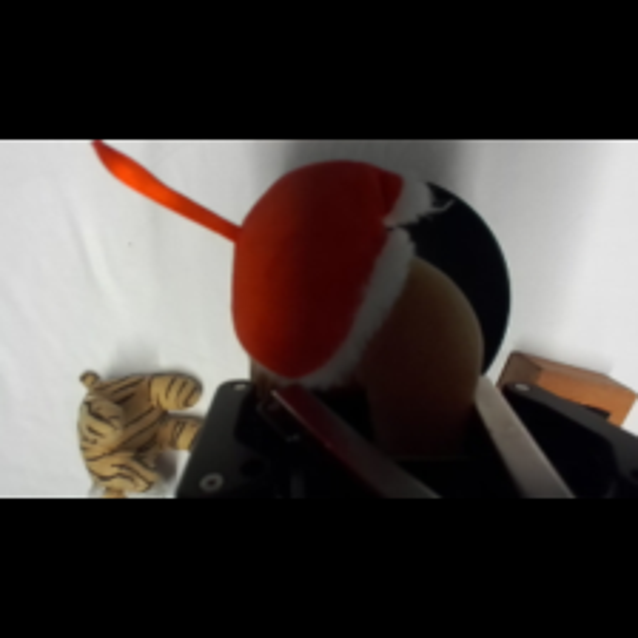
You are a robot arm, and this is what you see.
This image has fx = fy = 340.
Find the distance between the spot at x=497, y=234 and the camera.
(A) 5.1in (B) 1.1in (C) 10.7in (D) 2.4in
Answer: (C) 10.7in
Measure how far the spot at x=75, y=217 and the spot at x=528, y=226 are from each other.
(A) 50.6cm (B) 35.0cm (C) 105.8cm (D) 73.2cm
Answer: (B) 35.0cm
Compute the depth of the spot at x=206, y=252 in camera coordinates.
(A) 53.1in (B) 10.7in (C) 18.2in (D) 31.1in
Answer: (B) 10.7in
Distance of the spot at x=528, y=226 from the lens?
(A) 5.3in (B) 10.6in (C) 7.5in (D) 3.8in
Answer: (B) 10.6in
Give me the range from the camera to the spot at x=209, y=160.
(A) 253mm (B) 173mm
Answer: (A) 253mm
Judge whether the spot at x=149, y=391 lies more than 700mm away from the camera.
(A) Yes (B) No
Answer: (B) No
